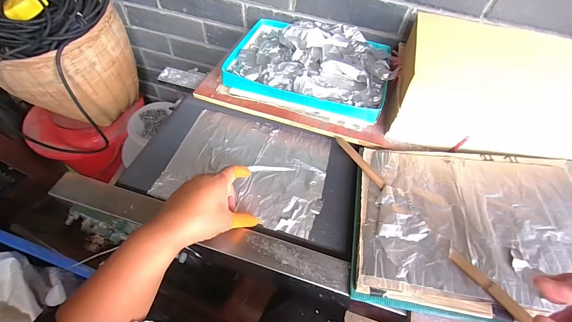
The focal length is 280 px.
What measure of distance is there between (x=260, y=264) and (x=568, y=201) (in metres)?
0.40

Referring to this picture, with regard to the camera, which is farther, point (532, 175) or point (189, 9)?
point (189, 9)

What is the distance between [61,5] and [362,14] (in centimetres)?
69.7

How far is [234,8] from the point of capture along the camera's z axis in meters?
0.65

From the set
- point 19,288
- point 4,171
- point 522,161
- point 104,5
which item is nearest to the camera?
point 522,161

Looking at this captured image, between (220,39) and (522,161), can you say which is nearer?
(522,161)

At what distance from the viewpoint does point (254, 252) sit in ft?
1.21

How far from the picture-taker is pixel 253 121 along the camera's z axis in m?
0.52

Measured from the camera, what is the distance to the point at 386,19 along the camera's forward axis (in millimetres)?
566

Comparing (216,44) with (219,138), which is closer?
(219,138)

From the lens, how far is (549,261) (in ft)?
1.01

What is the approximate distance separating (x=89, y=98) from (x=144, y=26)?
0.26 m

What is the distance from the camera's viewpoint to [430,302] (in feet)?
0.99

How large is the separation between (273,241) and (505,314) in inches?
10.40

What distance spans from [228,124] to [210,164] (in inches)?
3.74

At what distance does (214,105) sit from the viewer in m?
0.53

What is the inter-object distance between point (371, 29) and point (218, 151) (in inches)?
16.26

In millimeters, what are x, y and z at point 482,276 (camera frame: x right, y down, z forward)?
(215, 127, 304)

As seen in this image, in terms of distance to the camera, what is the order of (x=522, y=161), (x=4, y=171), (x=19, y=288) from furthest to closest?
(x=4, y=171) → (x=19, y=288) → (x=522, y=161)

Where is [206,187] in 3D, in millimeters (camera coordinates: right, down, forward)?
(-98, 32, 341)

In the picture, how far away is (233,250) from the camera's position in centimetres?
37.4

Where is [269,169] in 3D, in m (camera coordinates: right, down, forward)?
(-0.027, 0.014, 0.463)

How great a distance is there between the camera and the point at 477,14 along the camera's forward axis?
19.95 inches
